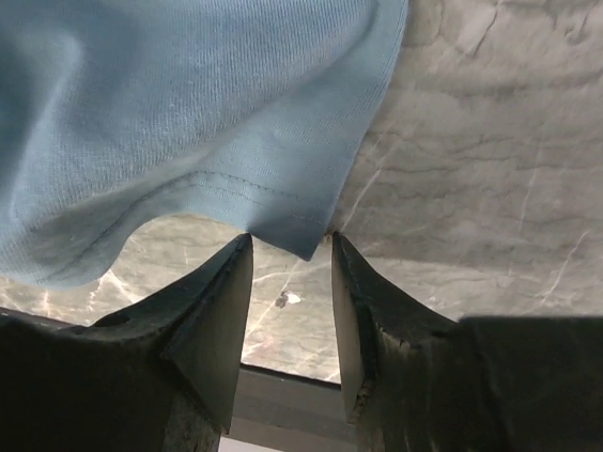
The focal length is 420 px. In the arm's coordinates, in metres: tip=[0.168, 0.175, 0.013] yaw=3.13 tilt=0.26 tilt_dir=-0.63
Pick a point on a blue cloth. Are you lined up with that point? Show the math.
Blue cloth: pixel (143, 78)
Going straight down, the gripper lands at: (291, 242)
Gap right in the image ≈ -0.026 m
Gap up in the image ≈ 0.071 m
Image right, in the arm's axes = (cos(yaw), sin(yaw)) = (cos(3.13), sin(3.13)) = (-1.000, 0.012)
Image up, in the arm's axes = (-sin(yaw), cos(yaw)) = (-0.012, -1.000)
Move = gap right · image right + gap up · image up = -0.026 · (-1.000, 0.012) + 0.071 · (-0.012, -1.000) = (0.025, -0.071) m
Target = tip + move = (0.168, 0.175) + (0.025, -0.071) = (0.193, 0.104) m
Distance to move = √(0.025² + (-0.071)²) = 0.075 m
Lined up (within 0.02 m)? 0.075 ≥ 0.02, so no
